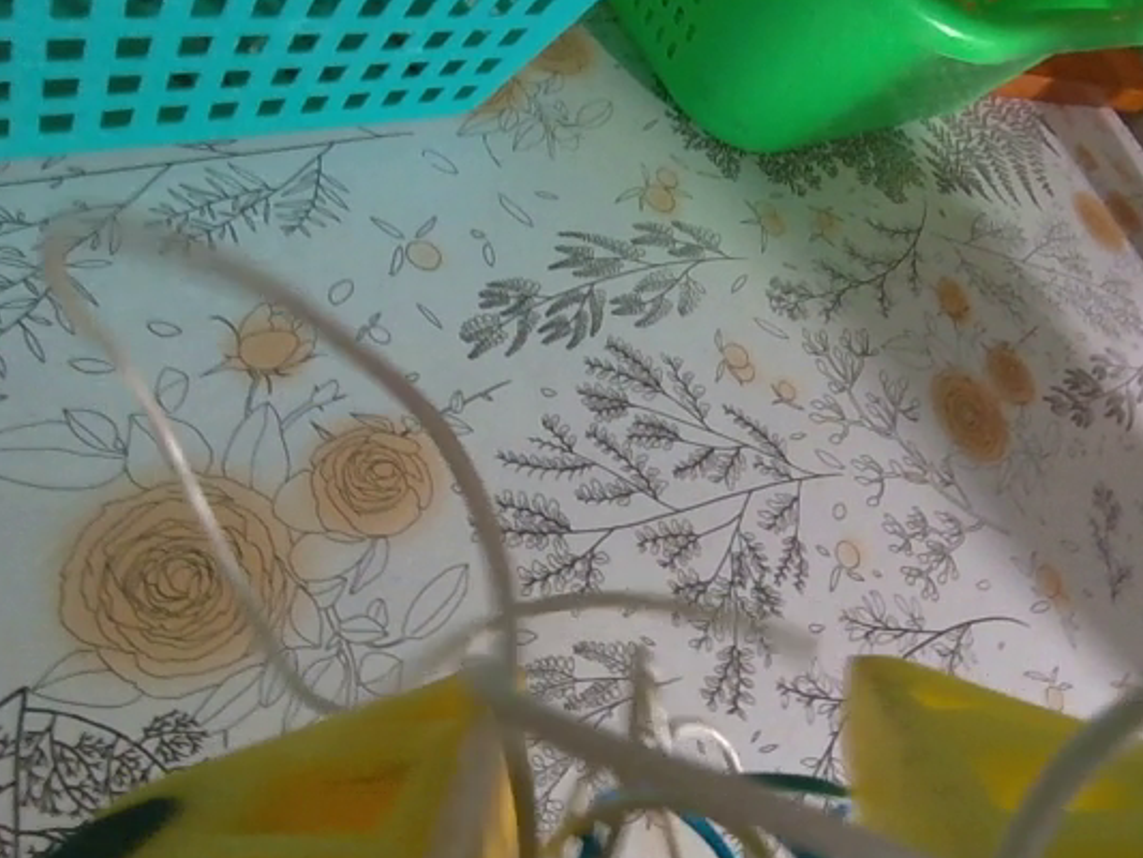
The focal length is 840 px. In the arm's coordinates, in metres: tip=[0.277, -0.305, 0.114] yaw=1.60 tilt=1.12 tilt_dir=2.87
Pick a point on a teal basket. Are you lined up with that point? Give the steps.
Teal basket: at (155, 11)
Spot straight below the gripper: (432, 807)
Offset right in the picture ≈ -0.085 m
Offset up in the picture ≈ 0.113 m
Picture right, in the arm's axes = (cos(yaw), sin(yaw)) = (cos(1.60), sin(1.60)) = (-0.029, 1.000)
Picture up, in the arm's axes = (-sin(yaw), cos(yaw)) = (-1.000, -0.029)
Move = offset right × picture right + offset up × picture up = -0.085 × (-0.029, 1.000) + 0.113 × (-1.000, -0.029) = (-0.111, -0.088) m
Target = tip + move = (0.277, -0.305) + (-0.111, -0.088) = (0.166, -0.393) m
Length of the move = √((-0.111)² + (-0.088)²) = 0.142 m
Lined up (within 0.02 m)? 0.142 ≥ 0.02, so no
